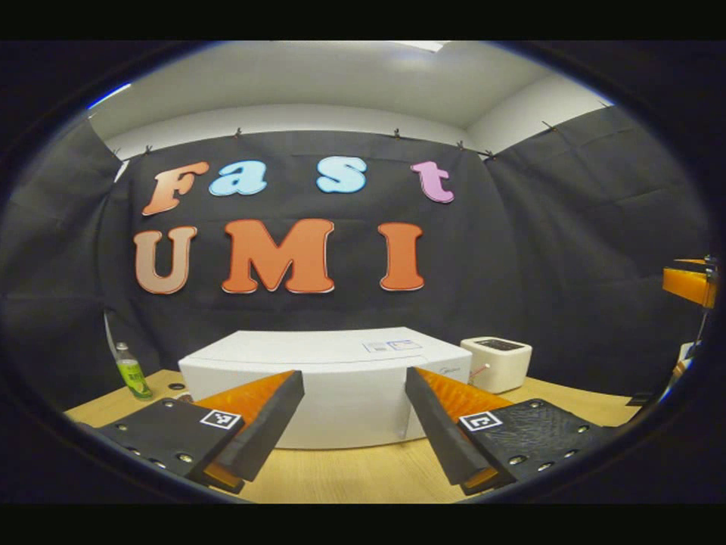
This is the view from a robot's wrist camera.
Taking 1100 mm as the threshold, is point (x=472, y=301) beyond it from the camera?
=> No
Give the 3D distance separating point (x=472, y=301) and point (x=487, y=261). Give it in mm. Tell me briefly.
=> Between point (x=472, y=301) and point (x=487, y=261), the distance is 157 mm.
depth from camera for point (x=471, y=175)
Give it in mm. Tell me briefly.
=> The depth of point (x=471, y=175) is 746 mm.
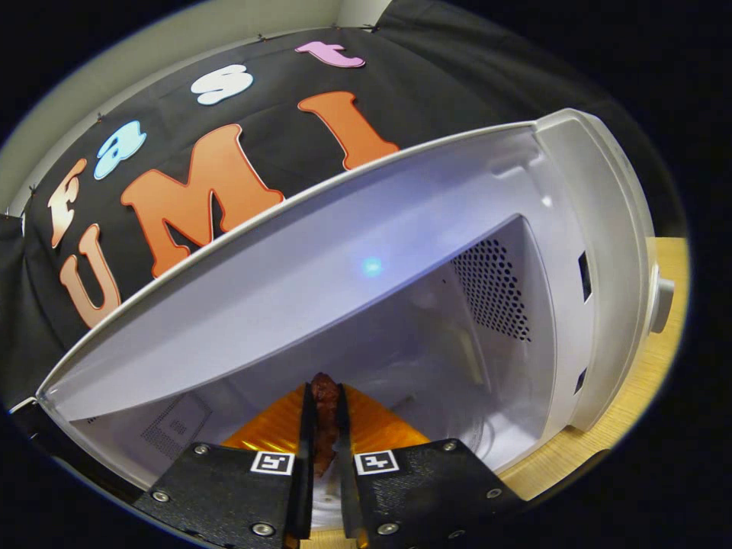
Taking 1000 mm as the threshold, is point (x=223, y=200) beyond it from the camera?
=> No
Give the 3D distance separating point (x=223, y=200) and point (x=272, y=170). Give it in mm. Tell me briefly.
=> Between point (x=223, y=200) and point (x=272, y=170), the distance is 127 mm.
depth from camera for point (x=232, y=226)
Give it in mm. Tell me briefly.
=> The depth of point (x=232, y=226) is 427 mm.
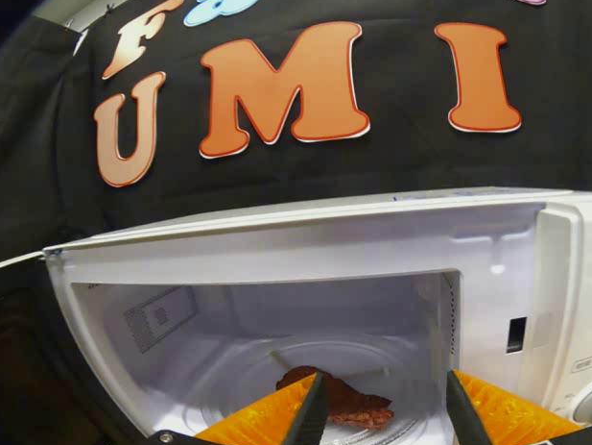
Taking 300 mm as the threshold, is point (x=393, y=59) beyond it from the camera?
=> Yes
Give the 3D distance separating point (x=142, y=124) and point (x=250, y=317). Give it in mm. Tell me briefly.
=> Between point (x=142, y=124) and point (x=250, y=317), the distance is 592 mm.
depth from camera for point (x=250, y=317)
Give it in mm. Tell me briefly.
=> The depth of point (x=250, y=317) is 425 mm.
